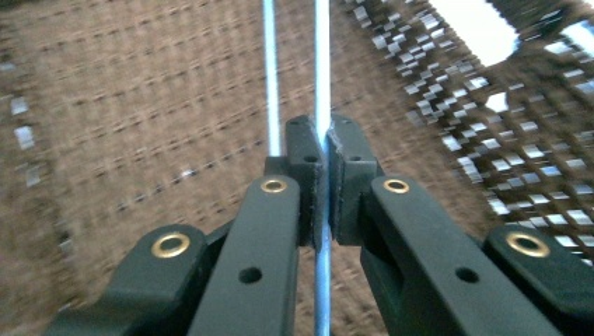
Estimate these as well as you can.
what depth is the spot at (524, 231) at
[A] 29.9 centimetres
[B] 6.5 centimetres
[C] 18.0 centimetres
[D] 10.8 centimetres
[B]
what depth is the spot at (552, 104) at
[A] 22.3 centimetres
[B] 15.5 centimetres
[B]
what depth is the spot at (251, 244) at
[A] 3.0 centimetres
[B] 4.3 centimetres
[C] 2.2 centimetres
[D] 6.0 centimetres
[D]
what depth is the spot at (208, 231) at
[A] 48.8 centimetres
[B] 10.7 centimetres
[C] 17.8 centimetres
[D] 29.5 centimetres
[C]
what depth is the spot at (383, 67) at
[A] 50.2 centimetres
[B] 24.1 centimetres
[B]
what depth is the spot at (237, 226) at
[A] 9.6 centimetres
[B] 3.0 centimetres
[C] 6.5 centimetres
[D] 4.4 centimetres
[C]
